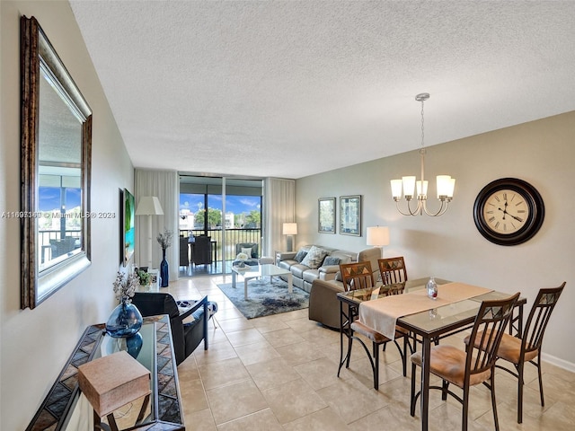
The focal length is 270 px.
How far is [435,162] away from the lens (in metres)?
3.87

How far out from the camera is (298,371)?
8.84 ft

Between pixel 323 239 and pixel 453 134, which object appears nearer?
pixel 453 134

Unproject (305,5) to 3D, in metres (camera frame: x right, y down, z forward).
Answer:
(0.08, -1.01, 1.31)

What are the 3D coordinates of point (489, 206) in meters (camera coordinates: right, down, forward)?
(2.39, -0.10, 3.23)

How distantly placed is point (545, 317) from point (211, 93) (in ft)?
10.3

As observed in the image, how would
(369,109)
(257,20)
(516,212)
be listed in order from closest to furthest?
1. (257,20)
2. (369,109)
3. (516,212)

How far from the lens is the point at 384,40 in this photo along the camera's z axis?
1.56 metres

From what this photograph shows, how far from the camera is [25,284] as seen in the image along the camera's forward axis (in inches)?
32.0

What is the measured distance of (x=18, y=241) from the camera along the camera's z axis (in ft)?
2.62

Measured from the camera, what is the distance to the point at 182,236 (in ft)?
21.8

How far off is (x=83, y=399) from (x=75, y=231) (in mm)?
749

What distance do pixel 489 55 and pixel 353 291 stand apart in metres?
2.15

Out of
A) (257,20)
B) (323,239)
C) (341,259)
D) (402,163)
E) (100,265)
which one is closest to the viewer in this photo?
(257,20)

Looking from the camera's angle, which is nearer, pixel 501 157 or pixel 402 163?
pixel 501 157

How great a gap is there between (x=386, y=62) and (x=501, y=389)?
9.58 feet

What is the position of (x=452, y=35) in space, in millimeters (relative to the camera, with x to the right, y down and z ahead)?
(916, -1001, 1512)

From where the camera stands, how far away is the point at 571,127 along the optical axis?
8.63 ft

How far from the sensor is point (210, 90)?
7.20 ft

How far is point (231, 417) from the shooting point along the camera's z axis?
82.3 inches

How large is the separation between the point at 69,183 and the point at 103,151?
1131 millimetres

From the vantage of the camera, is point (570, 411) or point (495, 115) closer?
point (570, 411)

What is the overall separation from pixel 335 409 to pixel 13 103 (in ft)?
8.55
